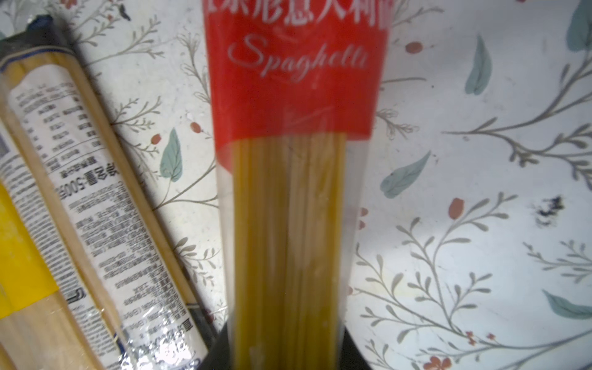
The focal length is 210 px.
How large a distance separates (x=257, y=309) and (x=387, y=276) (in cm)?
9.9

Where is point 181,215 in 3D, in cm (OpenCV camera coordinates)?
(-7.4, 2.4, 14.8)

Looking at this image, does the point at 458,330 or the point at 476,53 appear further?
the point at 458,330

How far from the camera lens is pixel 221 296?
153 mm

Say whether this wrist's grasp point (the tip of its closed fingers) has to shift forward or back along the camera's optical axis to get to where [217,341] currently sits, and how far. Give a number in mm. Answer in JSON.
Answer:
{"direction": "back", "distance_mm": 31}

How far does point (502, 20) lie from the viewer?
0.100m

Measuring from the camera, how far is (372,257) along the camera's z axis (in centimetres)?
12.8

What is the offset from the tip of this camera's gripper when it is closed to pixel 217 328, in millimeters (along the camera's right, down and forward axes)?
(-51, 56, 65)

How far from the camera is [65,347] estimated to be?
152 mm

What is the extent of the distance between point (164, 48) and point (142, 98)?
0.034 metres

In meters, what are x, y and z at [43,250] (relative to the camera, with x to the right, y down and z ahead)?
(-0.166, 0.045, 0.141)

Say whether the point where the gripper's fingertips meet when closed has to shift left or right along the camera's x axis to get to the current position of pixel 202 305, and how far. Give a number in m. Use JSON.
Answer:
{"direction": "left", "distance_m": 0.062}

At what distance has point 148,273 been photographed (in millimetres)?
137

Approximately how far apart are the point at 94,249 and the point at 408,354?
212mm

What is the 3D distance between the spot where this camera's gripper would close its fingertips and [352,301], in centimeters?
6.4

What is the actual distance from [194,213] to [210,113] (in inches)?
2.60

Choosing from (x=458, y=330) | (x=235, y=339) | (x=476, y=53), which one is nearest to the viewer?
(x=235, y=339)

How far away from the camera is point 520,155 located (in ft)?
0.351

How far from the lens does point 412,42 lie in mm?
108

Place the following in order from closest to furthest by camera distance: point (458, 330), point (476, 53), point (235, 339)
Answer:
point (235, 339), point (476, 53), point (458, 330)

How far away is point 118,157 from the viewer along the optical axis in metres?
0.139

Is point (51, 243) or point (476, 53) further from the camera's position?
point (51, 243)

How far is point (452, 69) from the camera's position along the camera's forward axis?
0.107 m

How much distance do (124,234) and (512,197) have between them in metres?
0.229

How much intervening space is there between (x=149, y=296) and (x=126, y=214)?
2.09 inches

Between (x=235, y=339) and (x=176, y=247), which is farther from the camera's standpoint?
(x=176, y=247)

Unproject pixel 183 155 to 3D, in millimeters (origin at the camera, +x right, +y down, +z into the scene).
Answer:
(-69, -16, 140)
